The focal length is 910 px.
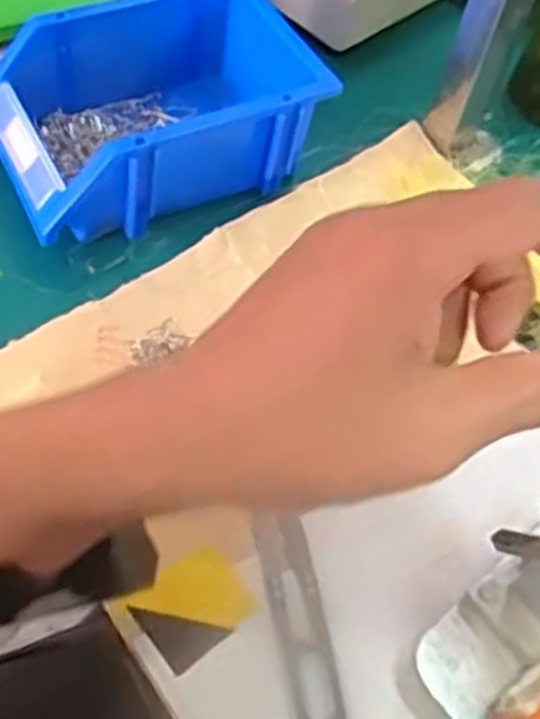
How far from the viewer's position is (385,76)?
0.602m

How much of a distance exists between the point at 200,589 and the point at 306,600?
46mm

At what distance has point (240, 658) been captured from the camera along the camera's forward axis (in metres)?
0.401

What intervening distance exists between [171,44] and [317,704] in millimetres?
383

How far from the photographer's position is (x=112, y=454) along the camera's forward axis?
25.9cm

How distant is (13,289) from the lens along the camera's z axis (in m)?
0.485

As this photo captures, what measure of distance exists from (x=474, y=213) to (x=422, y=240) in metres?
0.019

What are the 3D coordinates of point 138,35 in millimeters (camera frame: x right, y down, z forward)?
(-81, -203, 539)

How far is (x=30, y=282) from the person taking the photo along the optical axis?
0.487m

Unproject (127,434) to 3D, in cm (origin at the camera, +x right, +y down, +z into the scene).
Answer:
(-4.1, 2.0, 26.1)

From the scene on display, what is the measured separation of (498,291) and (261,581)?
0.587 ft

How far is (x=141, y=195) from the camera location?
487mm

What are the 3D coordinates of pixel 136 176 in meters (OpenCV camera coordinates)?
(-0.071, -0.098, 0.467)

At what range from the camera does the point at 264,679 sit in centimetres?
39.7

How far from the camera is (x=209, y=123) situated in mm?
464

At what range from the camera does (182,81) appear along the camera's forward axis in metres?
0.585

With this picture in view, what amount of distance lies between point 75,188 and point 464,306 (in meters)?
0.223
